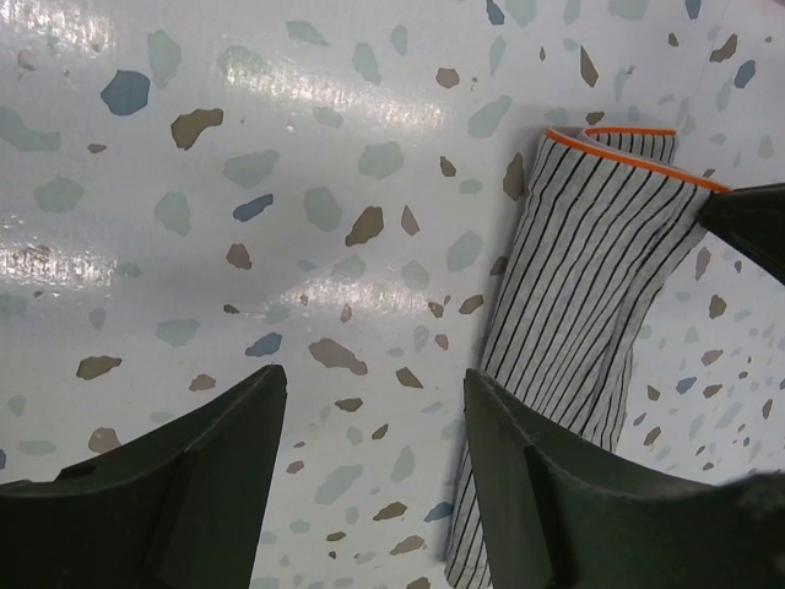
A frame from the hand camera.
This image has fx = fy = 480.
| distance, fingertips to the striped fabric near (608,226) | 12.8 cm. |
